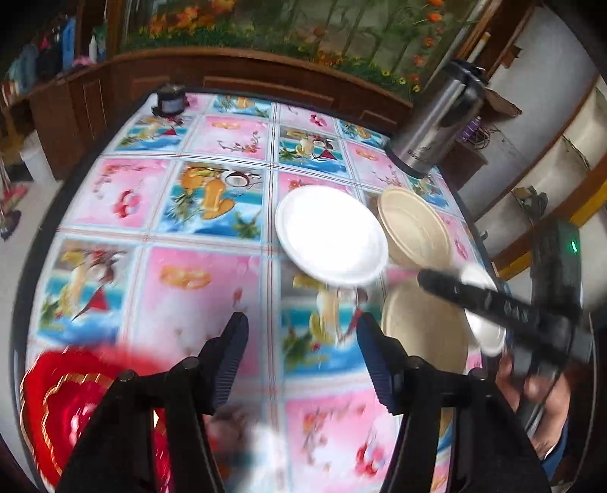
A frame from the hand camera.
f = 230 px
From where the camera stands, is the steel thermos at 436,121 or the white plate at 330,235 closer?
white plate

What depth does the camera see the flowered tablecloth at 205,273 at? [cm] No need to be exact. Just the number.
23

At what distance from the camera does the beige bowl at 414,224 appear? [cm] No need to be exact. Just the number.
37

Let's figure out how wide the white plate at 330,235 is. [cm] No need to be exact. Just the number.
13

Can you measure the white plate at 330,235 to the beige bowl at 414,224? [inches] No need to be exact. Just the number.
7

